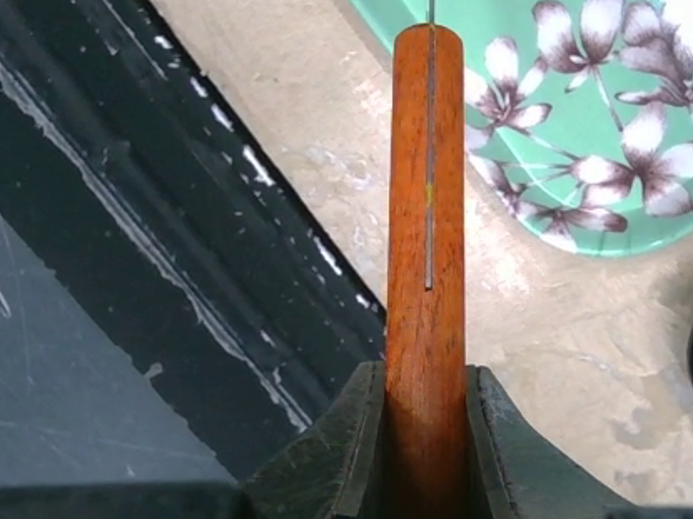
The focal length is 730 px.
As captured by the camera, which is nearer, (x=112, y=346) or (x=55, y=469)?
(x=112, y=346)

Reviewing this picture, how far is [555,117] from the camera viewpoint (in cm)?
25.5

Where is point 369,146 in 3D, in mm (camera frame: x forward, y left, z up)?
(281, -10, 44)

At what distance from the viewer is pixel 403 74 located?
13.2 centimetres

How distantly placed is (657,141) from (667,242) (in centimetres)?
3.7

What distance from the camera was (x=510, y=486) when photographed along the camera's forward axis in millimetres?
83

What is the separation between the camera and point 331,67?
0.272 m

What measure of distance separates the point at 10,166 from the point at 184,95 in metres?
0.084

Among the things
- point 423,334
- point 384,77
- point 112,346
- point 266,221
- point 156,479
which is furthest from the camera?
point 156,479

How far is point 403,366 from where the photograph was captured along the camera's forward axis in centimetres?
12.3

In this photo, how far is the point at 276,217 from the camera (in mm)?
299

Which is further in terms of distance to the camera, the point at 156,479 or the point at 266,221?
the point at 156,479

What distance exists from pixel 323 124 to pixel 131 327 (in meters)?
0.130

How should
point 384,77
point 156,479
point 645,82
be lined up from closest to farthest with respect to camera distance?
point 645,82 → point 384,77 → point 156,479

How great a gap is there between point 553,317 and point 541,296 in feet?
0.037

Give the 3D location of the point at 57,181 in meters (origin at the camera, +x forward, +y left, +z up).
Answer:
(0.314, 0.117, 0.032)

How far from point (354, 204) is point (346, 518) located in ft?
0.736

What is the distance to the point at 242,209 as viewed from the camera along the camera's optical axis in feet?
0.989

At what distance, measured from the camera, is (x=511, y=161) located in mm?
267

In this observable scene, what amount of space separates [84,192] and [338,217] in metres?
0.106

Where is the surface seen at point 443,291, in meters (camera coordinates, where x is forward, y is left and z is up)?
(0.125, -0.017, -0.005)

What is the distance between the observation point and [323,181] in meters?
0.291

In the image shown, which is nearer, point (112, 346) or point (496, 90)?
point (496, 90)
